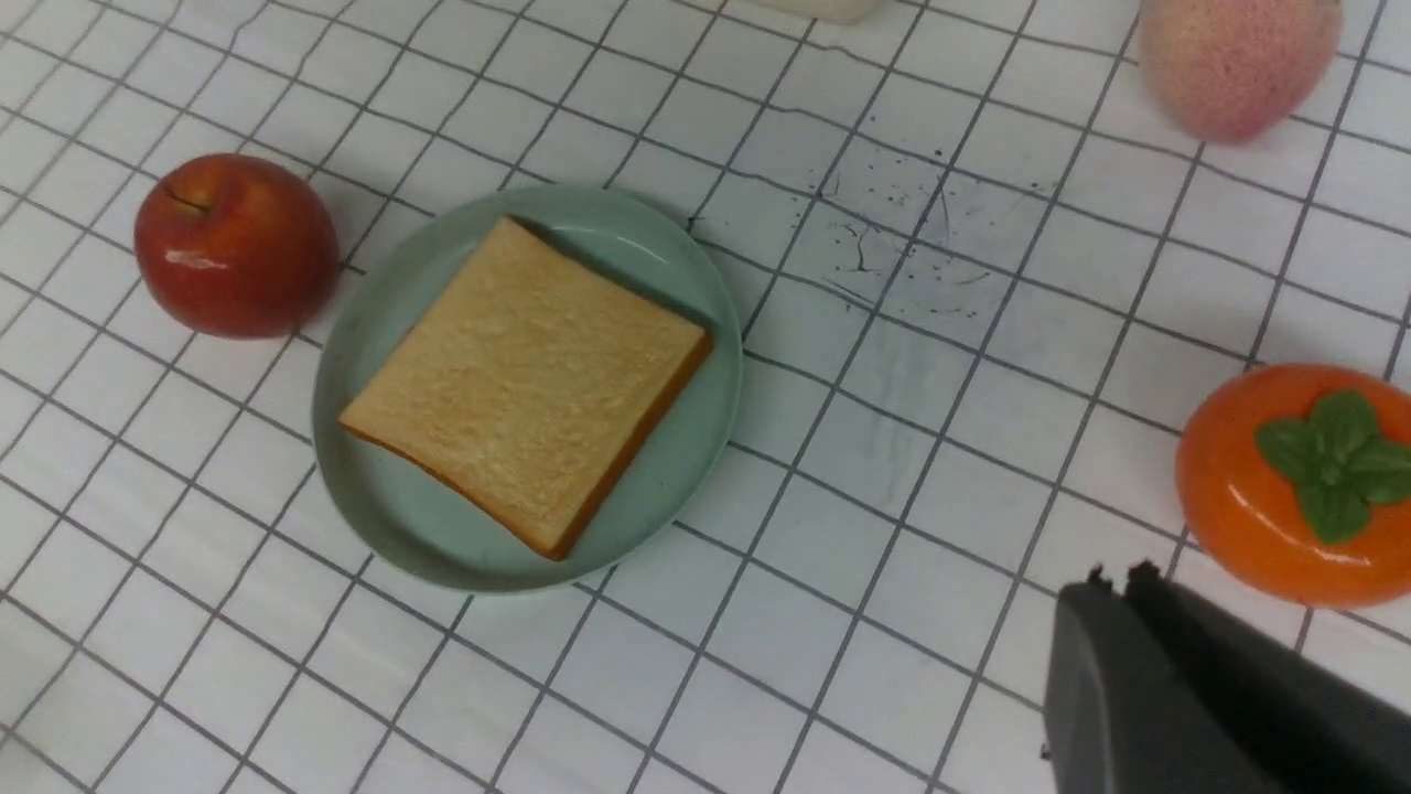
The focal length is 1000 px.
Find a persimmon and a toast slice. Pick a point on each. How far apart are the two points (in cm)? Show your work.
Persimmon: pixel (1291, 453), depth ≈ 32.7 cm
Toast slice: pixel (521, 393), depth ≈ 40.6 cm
Difference across the image ≈ 26.8 cm
Depth difference = 40.6 − 32.7 = 7.9 cm
Straight-line distance = √(difference across the image² + depth difference²) = √(26.8² + 7.9²) = 27.9 cm
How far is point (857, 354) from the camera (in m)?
0.425
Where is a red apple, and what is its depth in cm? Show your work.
Location: (237, 240)
Edge pixels: (237, 154), (237, 338)
Size in the image = 338 − 154 = 184 px
Actual size ≈ 7.8 cm
Distance = focal length × actual size / size in the image = 1000 × 7.8 / 184 = 42.4 cm
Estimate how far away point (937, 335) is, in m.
0.423
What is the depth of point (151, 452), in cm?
46.0
